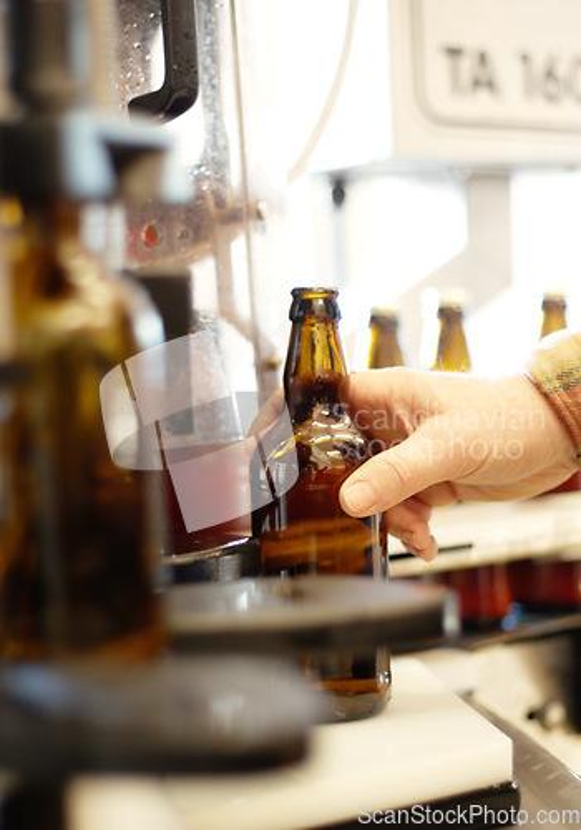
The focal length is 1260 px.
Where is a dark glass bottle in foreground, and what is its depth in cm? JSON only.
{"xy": [316, 495], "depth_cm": 67.1}
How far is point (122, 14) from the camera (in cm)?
72.1
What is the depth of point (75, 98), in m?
0.381
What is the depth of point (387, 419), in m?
0.783
